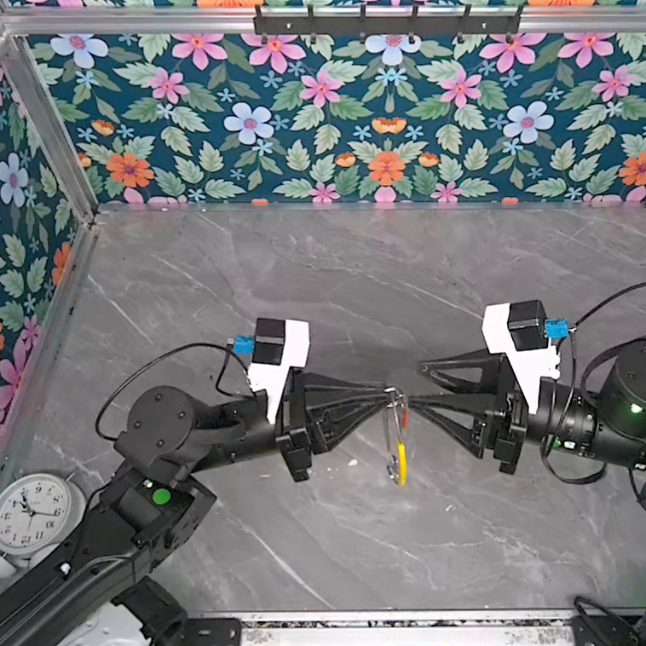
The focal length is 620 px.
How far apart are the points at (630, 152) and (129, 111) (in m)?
0.92
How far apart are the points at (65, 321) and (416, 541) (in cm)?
69.3
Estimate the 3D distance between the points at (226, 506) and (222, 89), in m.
0.67
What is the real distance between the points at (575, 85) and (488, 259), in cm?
33.5
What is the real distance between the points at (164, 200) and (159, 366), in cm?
84.9
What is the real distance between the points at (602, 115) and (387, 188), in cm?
41.5
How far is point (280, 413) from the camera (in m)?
0.55
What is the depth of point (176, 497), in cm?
56.1
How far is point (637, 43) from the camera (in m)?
1.00
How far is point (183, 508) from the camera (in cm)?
55.8
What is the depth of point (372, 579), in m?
0.81
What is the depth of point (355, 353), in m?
1.03
